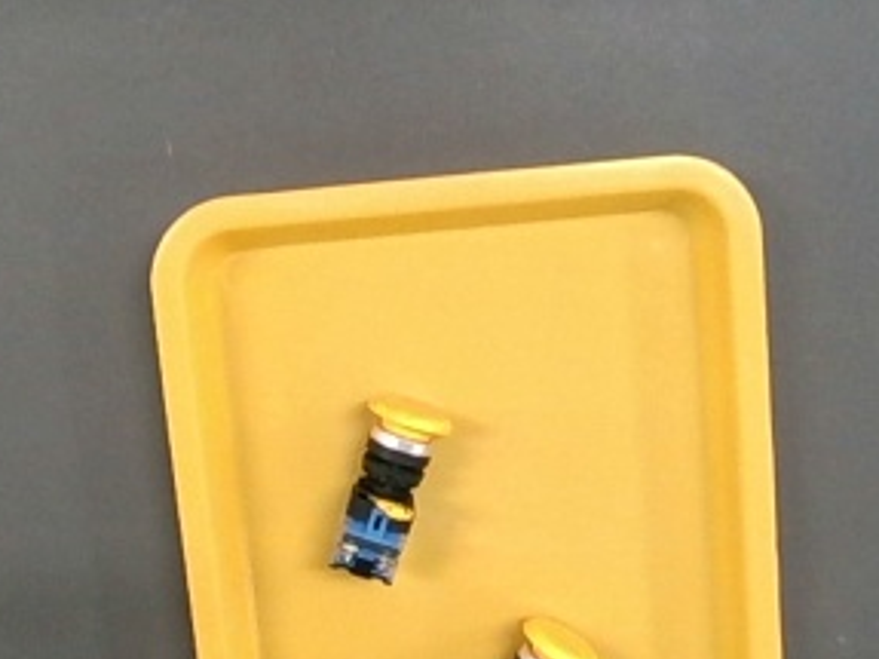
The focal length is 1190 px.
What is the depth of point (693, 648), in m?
0.566
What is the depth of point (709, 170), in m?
0.511
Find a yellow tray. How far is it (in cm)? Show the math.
Pixel: (574, 304)
Opposite edges: (189, 559), (771, 508)
Size in pixels = √((771 - 189)² + (559 - 508)²) = 584 px
True size ≈ 26.6 cm
Distance from the camera = focal length · true size / size in pixels = 1190 · 26.6 / 584 = 54.2 cm
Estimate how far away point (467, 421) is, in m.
0.552
